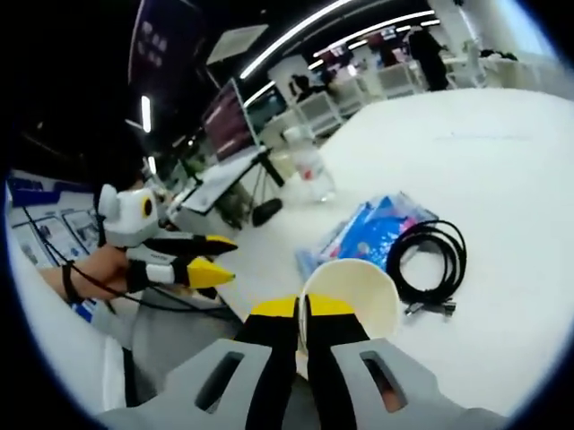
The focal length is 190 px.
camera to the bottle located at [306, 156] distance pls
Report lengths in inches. approximately 14.7 inches
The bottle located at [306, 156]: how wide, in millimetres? approximately 57 millimetres
